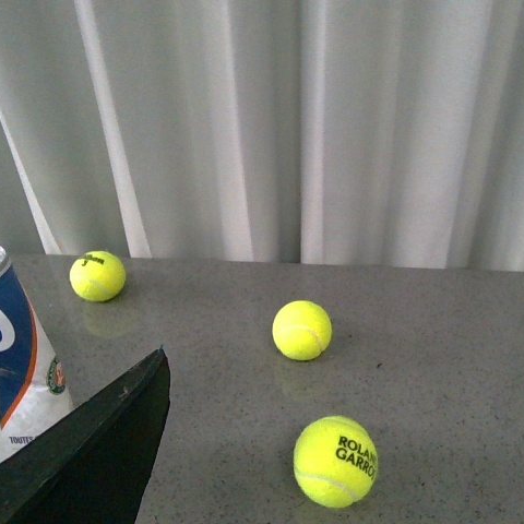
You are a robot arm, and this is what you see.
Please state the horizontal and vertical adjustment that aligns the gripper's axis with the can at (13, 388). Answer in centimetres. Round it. left by 20, down by 14
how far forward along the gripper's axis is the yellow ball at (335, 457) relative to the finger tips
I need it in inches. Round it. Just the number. 5
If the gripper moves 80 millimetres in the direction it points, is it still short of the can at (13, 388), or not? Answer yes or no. Yes.
